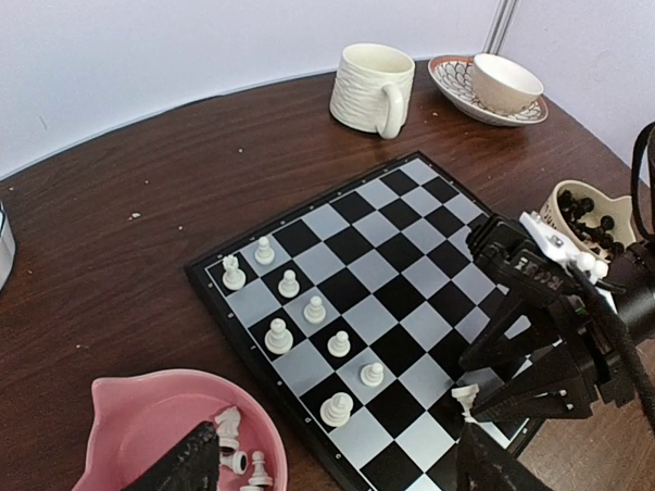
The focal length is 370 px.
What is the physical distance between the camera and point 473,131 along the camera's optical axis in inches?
18.65

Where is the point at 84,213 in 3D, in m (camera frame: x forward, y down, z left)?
(0.330, -0.035, 0.259)

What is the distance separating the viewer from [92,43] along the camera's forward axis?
34.1 cm

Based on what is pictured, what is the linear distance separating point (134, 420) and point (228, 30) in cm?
47.2

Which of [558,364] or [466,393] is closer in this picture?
[558,364]

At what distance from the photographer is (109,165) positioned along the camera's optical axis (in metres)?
0.375

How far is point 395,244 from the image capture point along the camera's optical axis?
0.316 metres

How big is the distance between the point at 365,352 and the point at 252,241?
131 millimetres

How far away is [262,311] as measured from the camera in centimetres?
26.7

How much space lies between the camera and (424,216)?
34.0cm

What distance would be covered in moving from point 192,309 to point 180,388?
2.98 inches

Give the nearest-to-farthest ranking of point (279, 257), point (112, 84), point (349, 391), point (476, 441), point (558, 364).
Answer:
point (476, 441), point (558, 364), point (349, 391), point (279, 257), point (112, 84)

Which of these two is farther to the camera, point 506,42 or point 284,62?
point 506,42

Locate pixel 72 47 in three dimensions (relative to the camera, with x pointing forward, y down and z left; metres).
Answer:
(0.328, -0.244, 0.313)

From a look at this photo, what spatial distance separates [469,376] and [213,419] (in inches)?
7.37

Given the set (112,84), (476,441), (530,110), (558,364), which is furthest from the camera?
(530,110)

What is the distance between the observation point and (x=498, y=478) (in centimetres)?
6.2

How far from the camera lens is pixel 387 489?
7.71 inches

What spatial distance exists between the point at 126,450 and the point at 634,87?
0.884 metres

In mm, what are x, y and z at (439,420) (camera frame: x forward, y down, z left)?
(226, 122, -78)

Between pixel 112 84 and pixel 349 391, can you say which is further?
pixel 112 84

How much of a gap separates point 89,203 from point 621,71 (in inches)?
34.48

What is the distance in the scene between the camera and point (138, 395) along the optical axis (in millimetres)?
205
